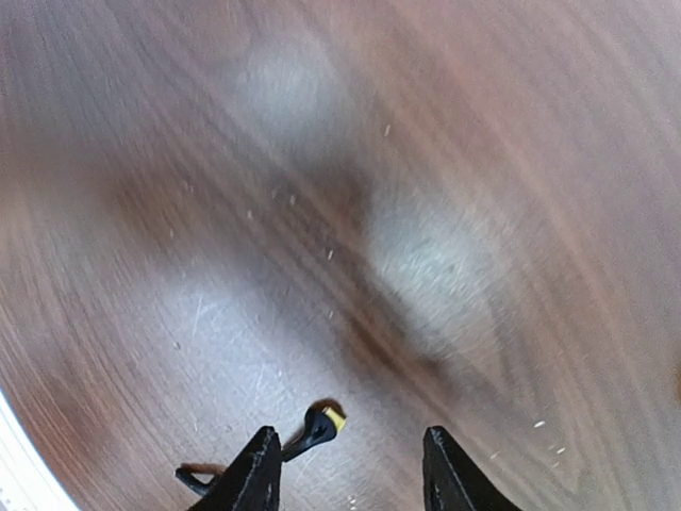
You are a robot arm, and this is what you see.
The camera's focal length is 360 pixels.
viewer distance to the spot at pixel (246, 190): 13.8 centimeters.
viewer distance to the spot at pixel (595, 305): 12.7 centimeters.
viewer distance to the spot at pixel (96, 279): 14.6 centimeters.
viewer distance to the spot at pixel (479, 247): 13.1 centimeters.
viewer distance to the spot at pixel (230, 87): 13.8 centimeters.
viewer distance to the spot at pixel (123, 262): 14.4 centimeters.
